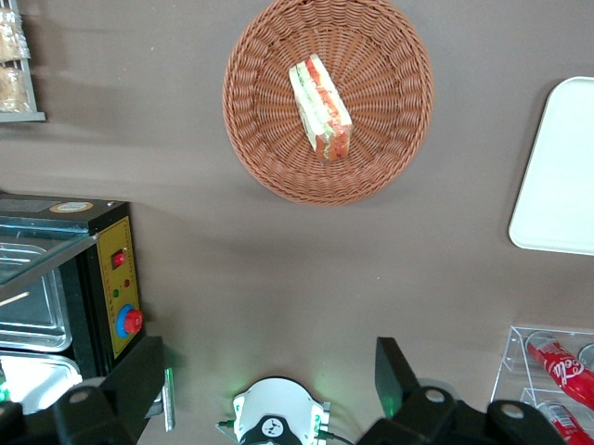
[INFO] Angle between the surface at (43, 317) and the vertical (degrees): 87
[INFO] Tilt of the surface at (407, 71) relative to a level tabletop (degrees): 59
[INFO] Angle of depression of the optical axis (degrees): 70
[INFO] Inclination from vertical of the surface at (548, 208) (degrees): 89
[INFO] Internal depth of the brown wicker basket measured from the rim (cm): 4.3
